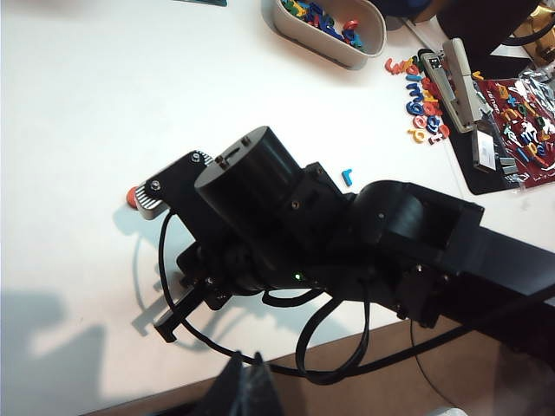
Which one is closer up, point (278, 23) or point (84, 347)? Answer in a sentence.

Point (84, 347) is in front.

Measure the straight-line distance from point (84, 347) to point (238, 263). (in cm) Answer in a sentence.

It comes to 18.7 centimeters.

Who is nearer to the camera, point (295, 200) or point (238, 263)? Tell me briefly.

Point (295, 200).

Depth to point (492, 318), please. (in cm) Tell me briefly.

Around 18.6 centimeters.

